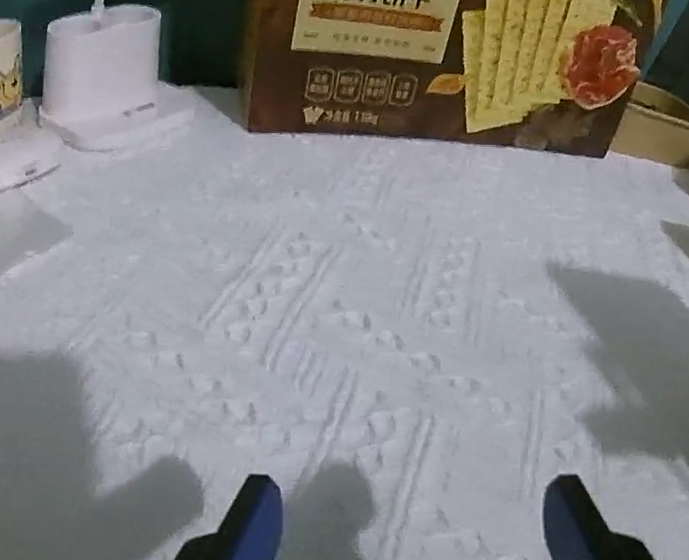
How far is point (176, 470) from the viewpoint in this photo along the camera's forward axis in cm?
17.0

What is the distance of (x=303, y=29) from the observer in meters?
0.333

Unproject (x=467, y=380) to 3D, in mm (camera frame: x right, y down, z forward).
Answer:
(52, 42, 224)

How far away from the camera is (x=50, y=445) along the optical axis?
0.546 ft

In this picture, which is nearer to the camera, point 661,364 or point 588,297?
point 661,364

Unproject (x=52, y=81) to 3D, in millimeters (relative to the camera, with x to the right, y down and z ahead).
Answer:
(-202, -140, 318)

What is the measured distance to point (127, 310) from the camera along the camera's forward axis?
0.222 m

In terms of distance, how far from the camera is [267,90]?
35.6 cm

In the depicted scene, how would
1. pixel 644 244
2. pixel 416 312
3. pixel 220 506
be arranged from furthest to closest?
pixel 644 244 > pixel 416 312 > pixel 220 506

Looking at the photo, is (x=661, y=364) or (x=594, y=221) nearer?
(x=661, y=364)

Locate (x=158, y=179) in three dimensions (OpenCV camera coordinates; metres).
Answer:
(-0.111, -0.061, 0.307)

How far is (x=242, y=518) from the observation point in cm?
9.6

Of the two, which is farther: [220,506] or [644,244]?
[644,244]

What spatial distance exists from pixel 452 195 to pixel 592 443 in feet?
0.631

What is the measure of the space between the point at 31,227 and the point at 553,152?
1.334 feet

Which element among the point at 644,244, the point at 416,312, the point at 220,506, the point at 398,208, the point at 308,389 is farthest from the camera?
the point at 644,244

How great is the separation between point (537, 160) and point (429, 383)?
278mm

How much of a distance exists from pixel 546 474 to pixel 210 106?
348 millimetres

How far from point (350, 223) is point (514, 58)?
0.666ft

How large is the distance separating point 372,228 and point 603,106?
274 mm

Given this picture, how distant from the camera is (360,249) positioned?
0.934 ft

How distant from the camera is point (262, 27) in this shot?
1.073 feet

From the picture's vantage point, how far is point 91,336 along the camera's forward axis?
20.8 centimetres
